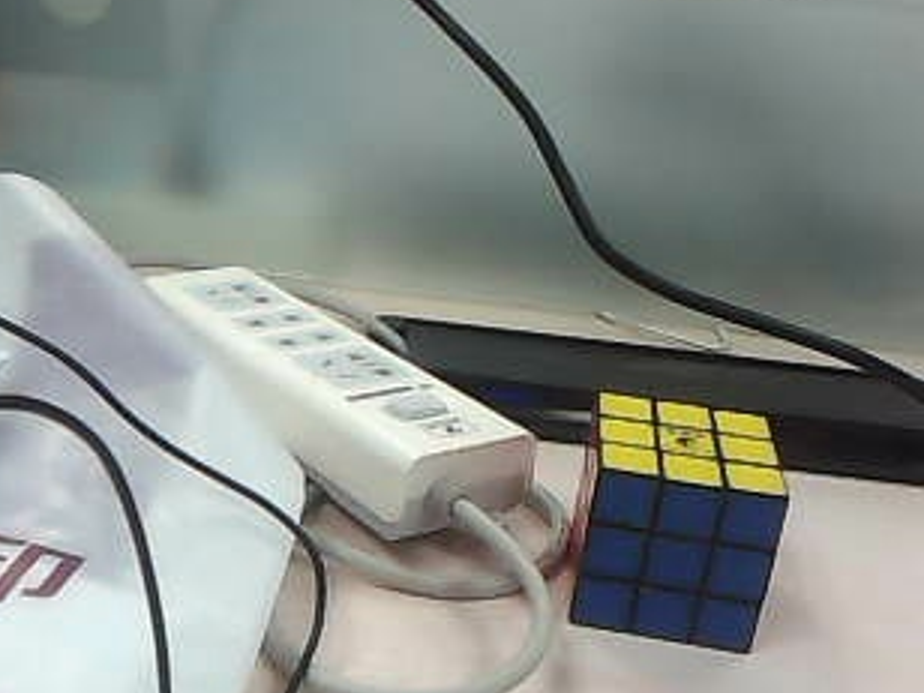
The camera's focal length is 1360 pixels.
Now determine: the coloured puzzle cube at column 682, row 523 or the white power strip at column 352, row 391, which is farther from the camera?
white power strip
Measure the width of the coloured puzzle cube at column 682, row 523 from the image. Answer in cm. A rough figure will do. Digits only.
6
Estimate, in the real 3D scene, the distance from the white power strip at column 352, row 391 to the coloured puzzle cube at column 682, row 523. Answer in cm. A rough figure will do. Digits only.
13
